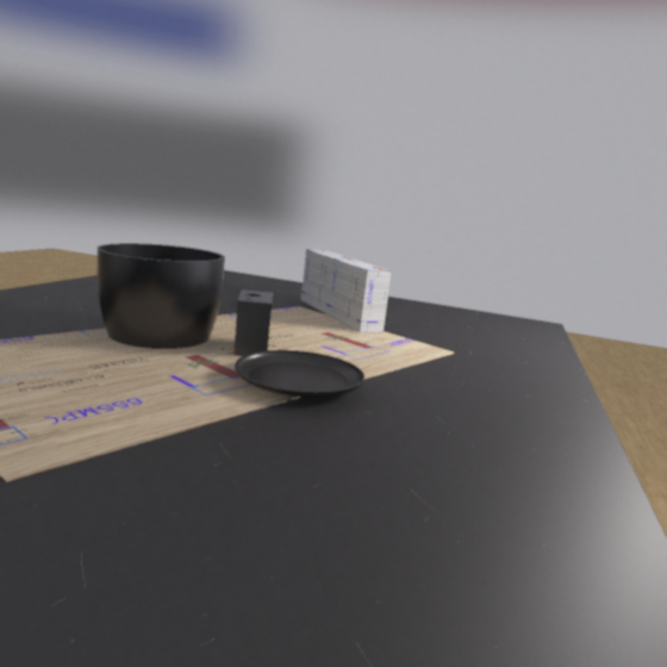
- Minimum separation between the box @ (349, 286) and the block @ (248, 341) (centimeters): 16.6
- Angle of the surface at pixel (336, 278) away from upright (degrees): 0
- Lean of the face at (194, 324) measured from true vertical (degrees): 11
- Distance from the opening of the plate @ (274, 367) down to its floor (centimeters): 1.0
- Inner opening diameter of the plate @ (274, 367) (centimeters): 13.6
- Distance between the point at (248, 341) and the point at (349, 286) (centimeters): 25.7
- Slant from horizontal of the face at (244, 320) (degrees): 90
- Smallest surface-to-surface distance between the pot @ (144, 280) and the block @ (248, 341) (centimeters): 2.3
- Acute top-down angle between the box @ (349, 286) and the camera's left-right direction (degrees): 64
